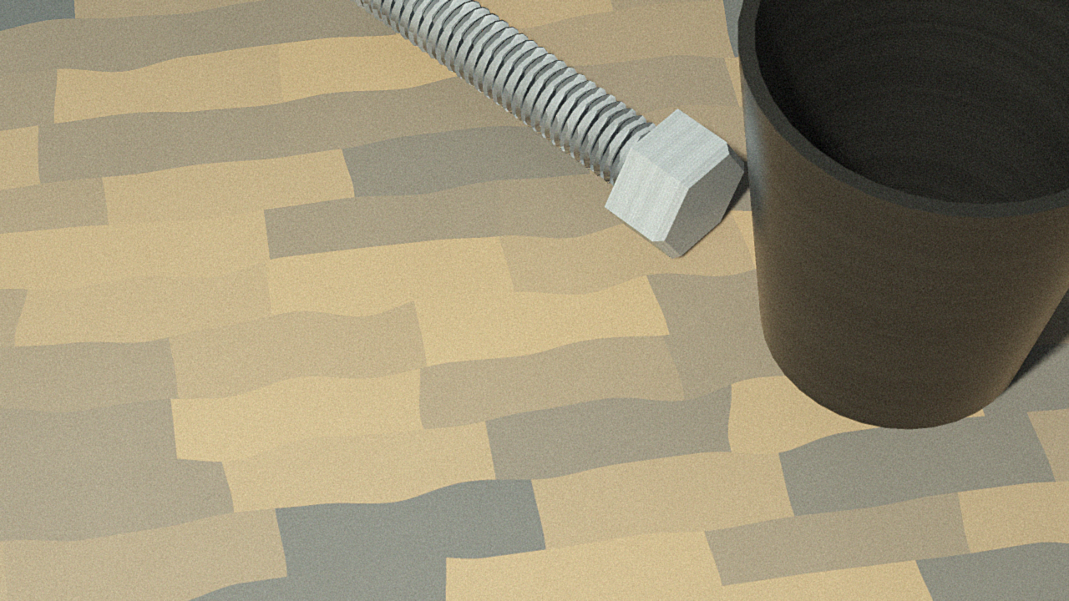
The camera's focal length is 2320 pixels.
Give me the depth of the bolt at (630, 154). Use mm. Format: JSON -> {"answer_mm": 467}
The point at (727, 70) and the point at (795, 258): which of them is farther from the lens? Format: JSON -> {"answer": "point at (727, 70)"}
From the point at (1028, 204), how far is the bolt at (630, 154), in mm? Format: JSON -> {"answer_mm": 103}
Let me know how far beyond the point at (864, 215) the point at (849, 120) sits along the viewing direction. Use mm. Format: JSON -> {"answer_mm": 70}
